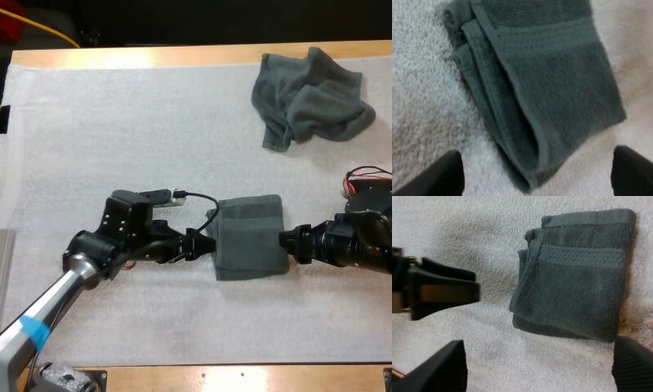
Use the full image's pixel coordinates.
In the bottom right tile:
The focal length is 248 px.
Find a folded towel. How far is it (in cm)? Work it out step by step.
Position in the image: (579, 294)
Edge pixels: (561, 336), (581, 212)
Size in the image = sqrt((581 - 561)^2 + (336 - 212)^2) = 126 px
Actual size ≈ 17.2 cm
Depth = focal length * actual size / size in the image = 248 * 17.2 / 126 = 33.9 cm
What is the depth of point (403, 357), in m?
0.503
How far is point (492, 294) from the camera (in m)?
0.411
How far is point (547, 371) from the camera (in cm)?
35.4
